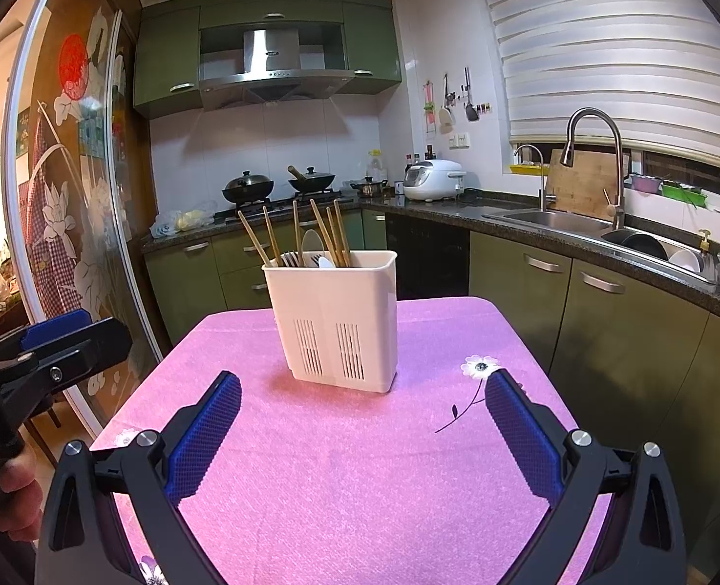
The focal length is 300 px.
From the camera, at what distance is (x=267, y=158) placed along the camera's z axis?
190.4 centimetres

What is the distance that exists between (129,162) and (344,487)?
6.237 ft

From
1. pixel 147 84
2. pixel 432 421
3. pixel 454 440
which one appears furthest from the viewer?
pixel 147 84

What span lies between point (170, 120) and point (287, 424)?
2176 millimetres

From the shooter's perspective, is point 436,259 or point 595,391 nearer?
point 595,391

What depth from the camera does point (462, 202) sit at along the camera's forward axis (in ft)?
4.518

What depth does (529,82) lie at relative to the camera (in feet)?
3.439

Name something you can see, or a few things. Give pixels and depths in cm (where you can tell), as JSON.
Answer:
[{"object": "glass sliding door", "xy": [68, 190]}, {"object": "pink cloth", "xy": [362, 483], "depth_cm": 23.3}]

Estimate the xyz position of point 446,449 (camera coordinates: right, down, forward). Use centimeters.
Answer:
(8.5, 15.4, 25.7)

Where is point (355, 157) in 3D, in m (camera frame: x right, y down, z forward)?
(-0.032, -1.038, 2.164)

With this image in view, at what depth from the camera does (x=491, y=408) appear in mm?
104

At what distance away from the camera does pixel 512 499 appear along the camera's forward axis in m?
0.188

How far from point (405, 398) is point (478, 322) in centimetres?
21.8

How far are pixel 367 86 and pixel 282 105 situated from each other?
632 mm

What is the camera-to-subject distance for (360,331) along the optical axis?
1.030 feet

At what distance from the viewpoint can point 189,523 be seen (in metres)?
0.178

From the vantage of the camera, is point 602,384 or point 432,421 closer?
point 432,421

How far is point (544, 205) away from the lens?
1.062m
